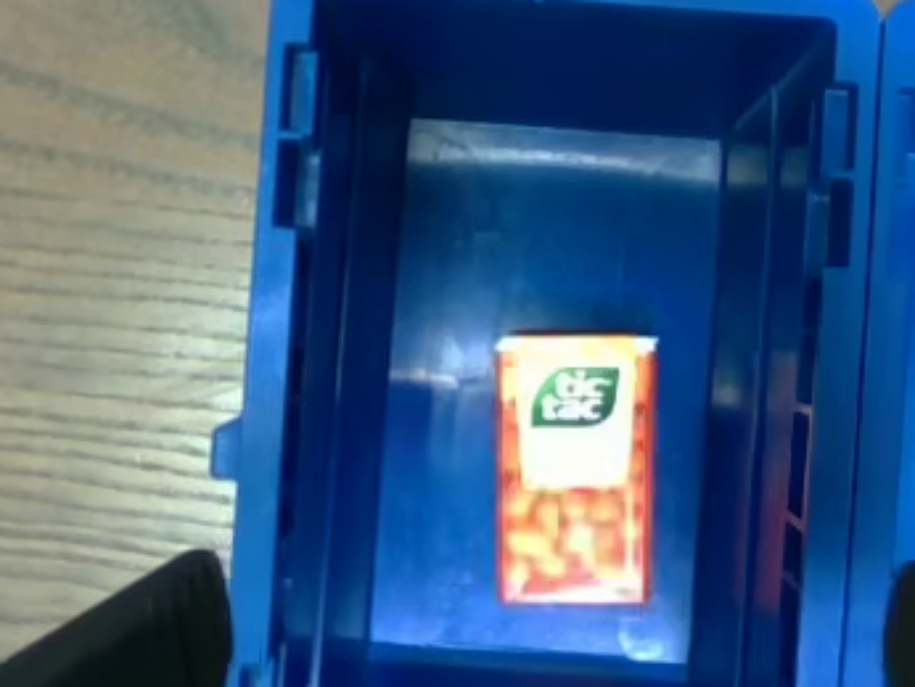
Q: Give me a length estimate for the orange box @ (577, 376). Answer in mm. Digits only.
A: 57
Q: I'd like to know the width of the orange box @ (577, 376). Answer in mm. Digits only.
A: 32
Q: Quick one: depth of the orange box @ (577, 376), in mm? Digits only.
A: 192
